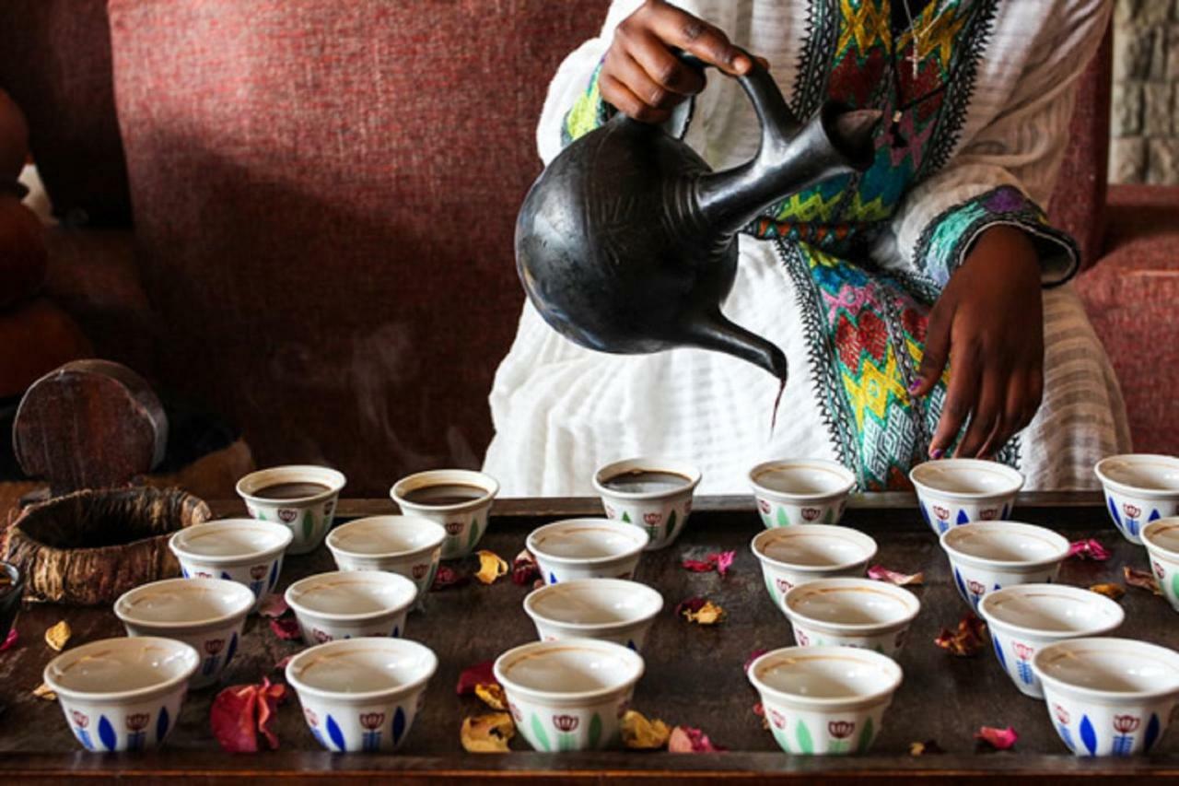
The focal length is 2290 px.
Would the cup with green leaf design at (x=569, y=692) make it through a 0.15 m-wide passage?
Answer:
Yes.
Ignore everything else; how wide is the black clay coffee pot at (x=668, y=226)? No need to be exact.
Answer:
0.2 m.
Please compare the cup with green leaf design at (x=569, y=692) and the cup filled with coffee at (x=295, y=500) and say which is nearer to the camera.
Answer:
The cup with green leaf design.
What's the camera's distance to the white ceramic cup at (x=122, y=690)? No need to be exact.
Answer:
1.1 m.
